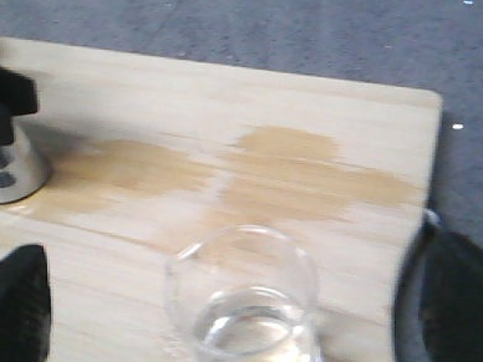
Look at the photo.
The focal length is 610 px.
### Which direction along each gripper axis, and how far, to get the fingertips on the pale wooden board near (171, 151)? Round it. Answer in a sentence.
Move 0.04 meters to the left, 0.07 meters down and 0.21 meters forward.

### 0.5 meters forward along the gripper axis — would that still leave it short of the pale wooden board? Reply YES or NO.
NO.

